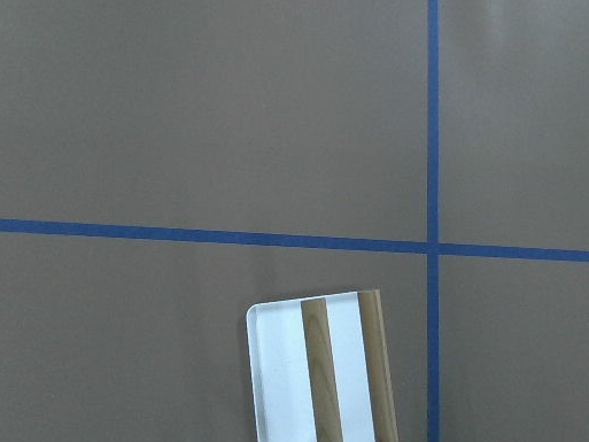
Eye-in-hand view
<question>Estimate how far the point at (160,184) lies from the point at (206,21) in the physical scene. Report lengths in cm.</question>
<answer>15.0</answer>
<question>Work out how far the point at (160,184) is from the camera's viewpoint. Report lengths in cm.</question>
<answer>43.9</answer>
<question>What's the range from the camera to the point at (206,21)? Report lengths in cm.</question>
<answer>46.4</answer>
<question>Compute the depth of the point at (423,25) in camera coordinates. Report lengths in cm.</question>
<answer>48.9</answer>
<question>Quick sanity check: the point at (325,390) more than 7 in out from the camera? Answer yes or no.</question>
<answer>yes</answer>
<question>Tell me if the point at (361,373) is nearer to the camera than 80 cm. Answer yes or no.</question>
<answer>yes</answer>
